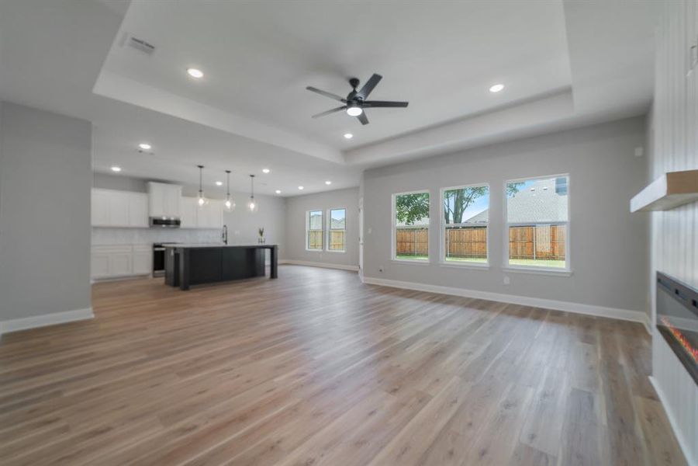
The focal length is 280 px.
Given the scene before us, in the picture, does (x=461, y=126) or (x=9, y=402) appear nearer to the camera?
(x=9, y=402)

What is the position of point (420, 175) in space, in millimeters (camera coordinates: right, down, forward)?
(1517, -1221, 5926)

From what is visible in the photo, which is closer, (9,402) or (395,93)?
(9,402)

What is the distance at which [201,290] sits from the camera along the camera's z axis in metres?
5.73

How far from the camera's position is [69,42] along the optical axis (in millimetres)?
2336

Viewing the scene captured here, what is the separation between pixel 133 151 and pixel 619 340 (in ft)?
25.7

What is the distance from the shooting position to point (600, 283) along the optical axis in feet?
13.2

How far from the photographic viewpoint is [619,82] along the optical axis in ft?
9.78

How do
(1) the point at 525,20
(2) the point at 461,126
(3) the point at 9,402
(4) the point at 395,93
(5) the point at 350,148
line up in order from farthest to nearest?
(5) the point at 350,148, (2) the point at 461,126, (4) the point at 395,93, (1) the point at 525,20, (3) the point at 9,402

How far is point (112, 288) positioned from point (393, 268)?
607 cm

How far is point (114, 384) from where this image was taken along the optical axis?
2.15 m

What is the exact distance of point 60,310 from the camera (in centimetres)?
362

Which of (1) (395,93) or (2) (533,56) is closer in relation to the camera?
(2) (533,56)

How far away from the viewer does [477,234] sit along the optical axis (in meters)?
5.25

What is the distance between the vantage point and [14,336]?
10.3 feet

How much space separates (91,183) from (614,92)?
21.6ft

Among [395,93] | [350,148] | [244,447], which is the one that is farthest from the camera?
[350,148]

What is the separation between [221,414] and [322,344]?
127 centimetres

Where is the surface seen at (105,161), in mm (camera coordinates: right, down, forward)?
(-5204, -1531, 5980)

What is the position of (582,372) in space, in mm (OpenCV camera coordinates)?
(1979, 1182, 2381)

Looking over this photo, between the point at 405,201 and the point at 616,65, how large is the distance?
3972 millimetres

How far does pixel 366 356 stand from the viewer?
8.77 feet

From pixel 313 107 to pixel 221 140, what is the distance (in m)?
1.71
